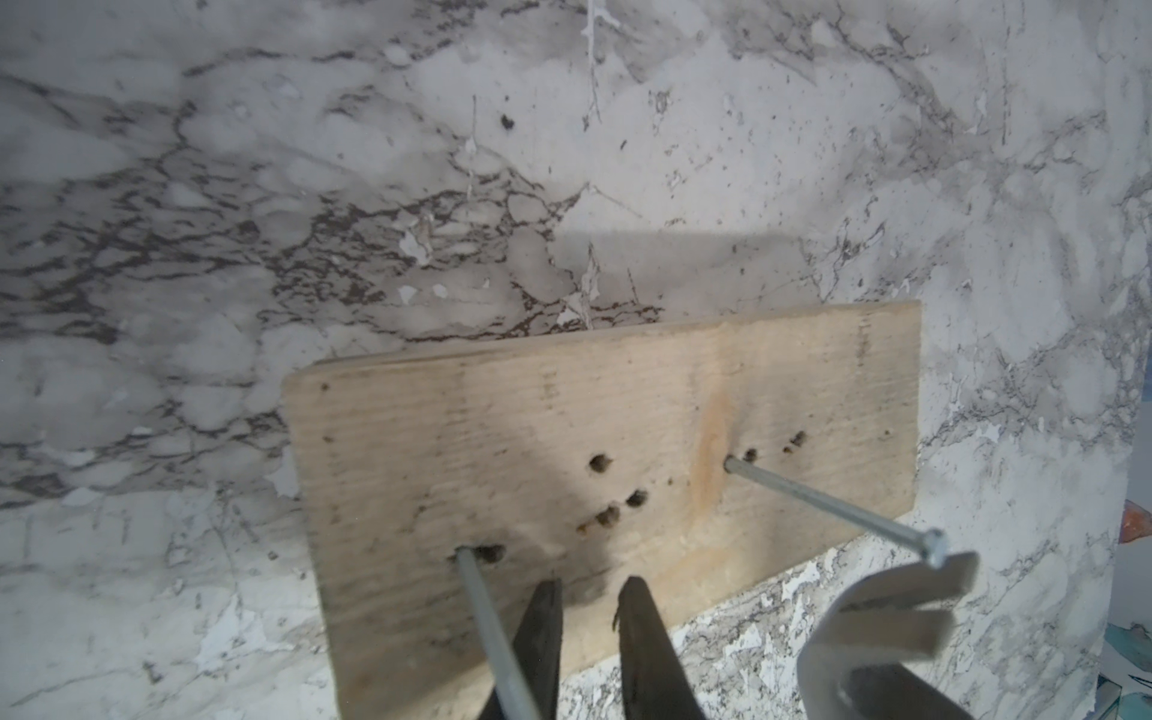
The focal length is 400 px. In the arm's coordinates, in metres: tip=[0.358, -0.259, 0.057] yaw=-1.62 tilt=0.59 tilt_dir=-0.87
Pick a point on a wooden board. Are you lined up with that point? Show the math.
Wooden board: pixel (450, 441)
Where the gripper would land: (582, 595)
Error right in the image ≈ -0.029 m
Error up in the image ≈ 0.038 m
Image right, in the arm's axes = (cos(yaw), sin(yaw)) = (cos(-1.62), sin(-1.62)) = (-0.049, -0.999)
Image up, in the arm's axes = (-sin(yaw), cos(yaw)) = (0.999, -0.049)
Move = error right × image right + error up × image up = -0.029 × (-0.049, -0.999) + 0.038 × (0.999, -0.049) = (0.039, 0.027) m
Goal = tip + move = (0.358, -0.259) + (0.039, 0.027) = (0.397, -0.232) m
Length of the move = √(0.039² + 0.027²) = 0.047 m
Lined up (within 0.02 m)? 0.047 ≥ 0.02, so no
